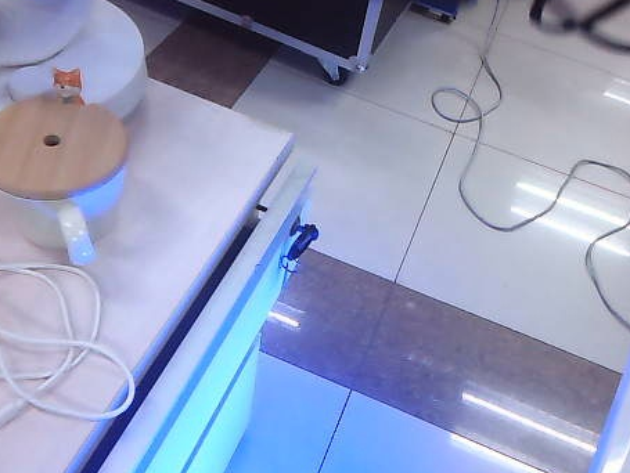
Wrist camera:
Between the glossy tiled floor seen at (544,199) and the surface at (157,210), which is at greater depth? glossy tiled floor seen at (544,199)
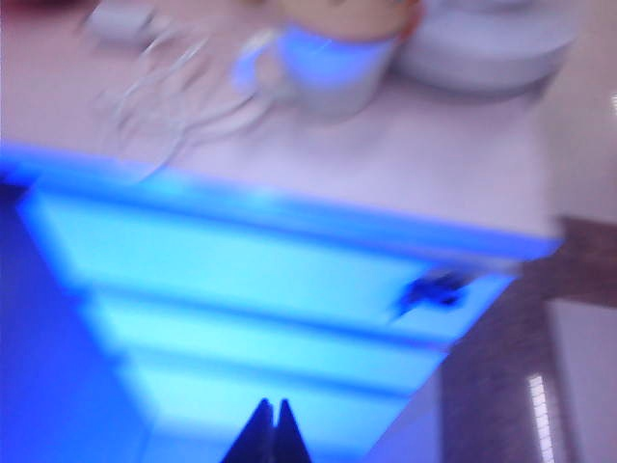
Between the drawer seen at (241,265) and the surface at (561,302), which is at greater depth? surface at (561,302)
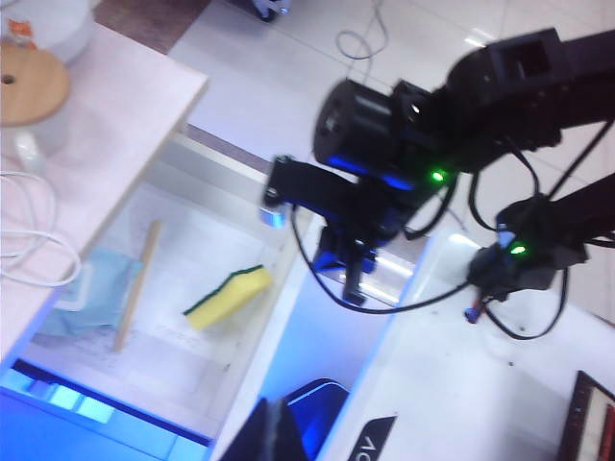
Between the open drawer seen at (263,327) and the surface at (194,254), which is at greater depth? surface at (194,254)
